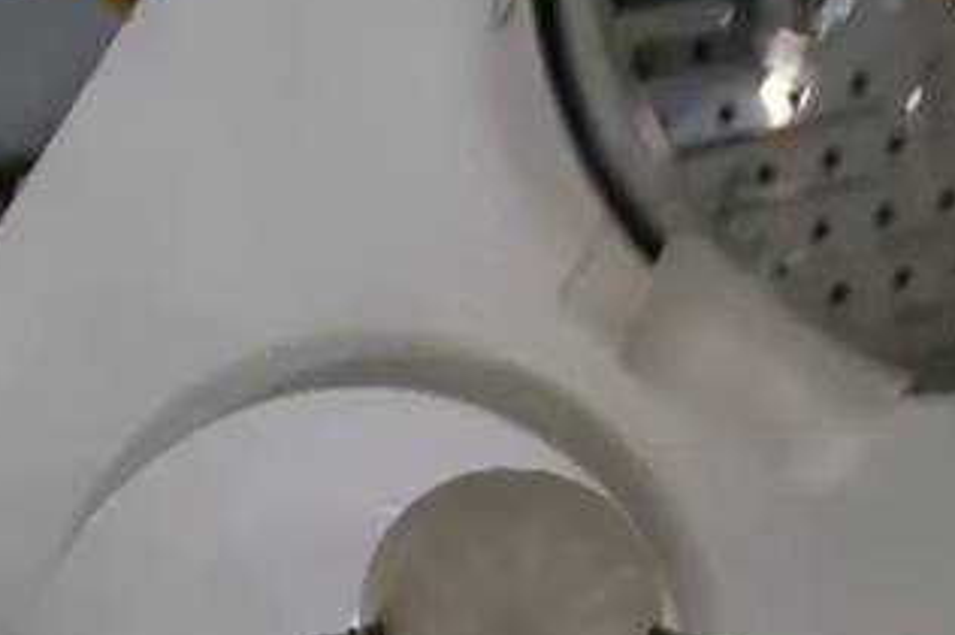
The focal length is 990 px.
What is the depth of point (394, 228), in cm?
47.0
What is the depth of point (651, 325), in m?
0.298
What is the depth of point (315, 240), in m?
0.466
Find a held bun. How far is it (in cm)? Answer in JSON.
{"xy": [512, 612], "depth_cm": 23.1}
